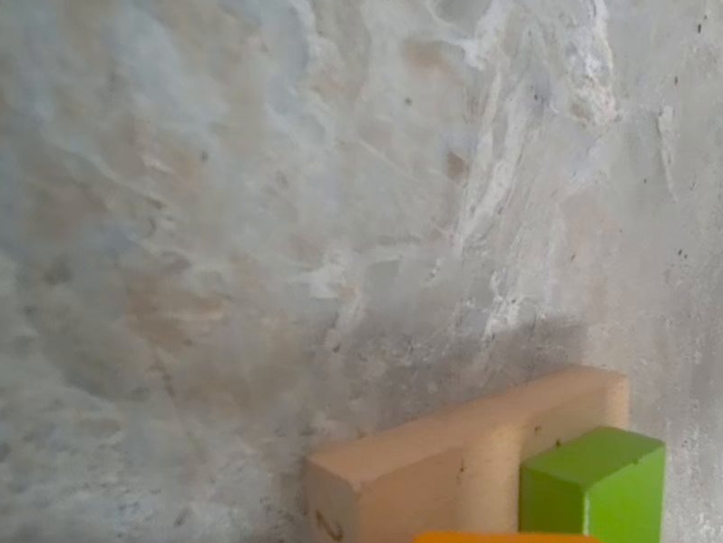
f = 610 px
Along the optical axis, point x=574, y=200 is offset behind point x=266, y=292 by 1.6 inches.
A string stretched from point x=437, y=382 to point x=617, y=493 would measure 1.5 inches.
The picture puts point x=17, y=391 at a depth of 3.0 inches.
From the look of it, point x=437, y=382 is 4.4 inches from the camera.
